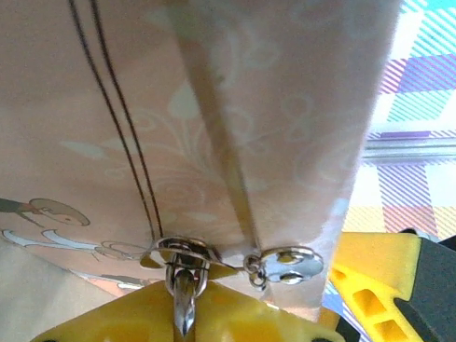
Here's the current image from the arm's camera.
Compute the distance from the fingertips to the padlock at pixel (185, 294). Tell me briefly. Approximately 2.2cm.
